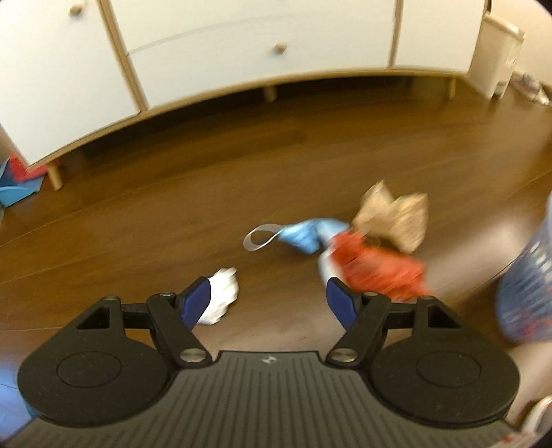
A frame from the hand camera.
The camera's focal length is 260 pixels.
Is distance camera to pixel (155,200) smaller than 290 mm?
nope
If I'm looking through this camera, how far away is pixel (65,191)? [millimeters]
544 mm
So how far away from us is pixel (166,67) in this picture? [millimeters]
406 mm
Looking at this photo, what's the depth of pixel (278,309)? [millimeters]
351 mm
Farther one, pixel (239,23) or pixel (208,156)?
pixel (208,156)
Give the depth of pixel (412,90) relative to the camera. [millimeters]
660 mm
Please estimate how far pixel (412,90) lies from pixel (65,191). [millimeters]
1087 mm
